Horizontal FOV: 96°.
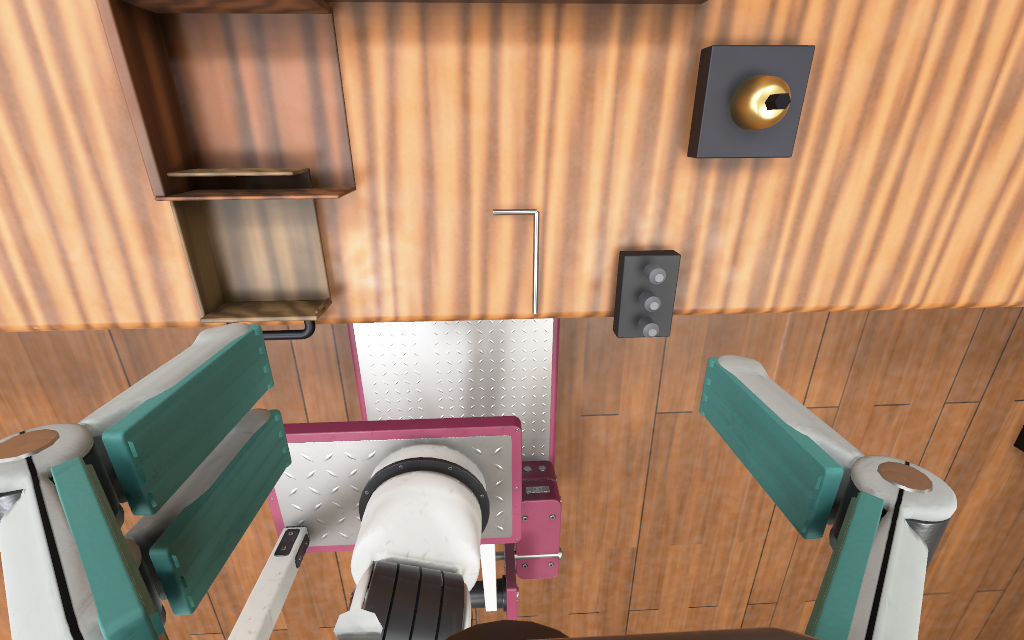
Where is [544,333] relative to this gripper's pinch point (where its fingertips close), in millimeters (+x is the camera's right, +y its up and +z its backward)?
(88, -15, -1048)

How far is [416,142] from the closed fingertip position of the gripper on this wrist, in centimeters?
45.5

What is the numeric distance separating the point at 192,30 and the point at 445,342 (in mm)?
807

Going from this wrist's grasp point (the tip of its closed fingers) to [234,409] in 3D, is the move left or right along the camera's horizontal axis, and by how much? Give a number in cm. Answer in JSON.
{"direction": "left", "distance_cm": 5.9}

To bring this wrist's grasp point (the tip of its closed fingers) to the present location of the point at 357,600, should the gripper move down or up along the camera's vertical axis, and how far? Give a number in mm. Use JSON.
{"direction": "down", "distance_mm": 239}

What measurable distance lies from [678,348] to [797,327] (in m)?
0.387

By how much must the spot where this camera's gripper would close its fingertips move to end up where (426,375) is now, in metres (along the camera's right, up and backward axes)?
(-0.220, -0.126, -1.077)

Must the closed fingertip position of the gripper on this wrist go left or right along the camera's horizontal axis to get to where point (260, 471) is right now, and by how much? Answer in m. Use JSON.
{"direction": "left", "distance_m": 0.059}

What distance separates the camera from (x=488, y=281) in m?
0.584

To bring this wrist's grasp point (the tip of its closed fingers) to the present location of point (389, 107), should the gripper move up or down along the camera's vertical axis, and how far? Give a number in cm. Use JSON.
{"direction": "up", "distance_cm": 25.2}

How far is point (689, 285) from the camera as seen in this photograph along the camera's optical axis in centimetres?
60.0

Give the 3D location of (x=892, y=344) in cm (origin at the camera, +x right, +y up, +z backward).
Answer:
(126.1, -8.1, -152.4)

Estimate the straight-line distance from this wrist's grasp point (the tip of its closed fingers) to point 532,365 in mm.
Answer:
1088

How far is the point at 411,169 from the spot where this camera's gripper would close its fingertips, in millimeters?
454

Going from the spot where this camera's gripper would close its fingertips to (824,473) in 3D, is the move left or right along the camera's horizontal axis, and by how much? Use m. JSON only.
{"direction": "right", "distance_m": 0.064}

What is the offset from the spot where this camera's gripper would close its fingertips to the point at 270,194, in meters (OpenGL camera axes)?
(-0.243, 0.149, -0.341)

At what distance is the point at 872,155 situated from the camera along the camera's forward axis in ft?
1.798

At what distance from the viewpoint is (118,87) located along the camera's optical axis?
1.578ft

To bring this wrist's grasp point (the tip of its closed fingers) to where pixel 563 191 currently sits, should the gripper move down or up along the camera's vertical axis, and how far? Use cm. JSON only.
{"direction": "up", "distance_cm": 17.2}

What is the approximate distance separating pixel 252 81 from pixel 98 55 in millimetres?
152
